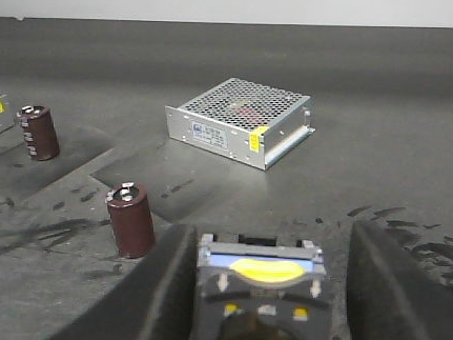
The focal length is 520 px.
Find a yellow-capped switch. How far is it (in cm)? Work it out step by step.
Location: (261, 287)
Opposite edges: (194, 304), (331, 314)
Size in the image = √((331 - 194)² + (314 - 304)²) = 137 px
Physical size ≈ 2.6 cm
Distance from the camera = focal length × physical size / size in the image = 520 × 2.6 / 137 = 9.9 cm
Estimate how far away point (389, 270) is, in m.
0.094
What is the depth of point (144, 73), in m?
0.745
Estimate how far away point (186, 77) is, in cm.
72.7
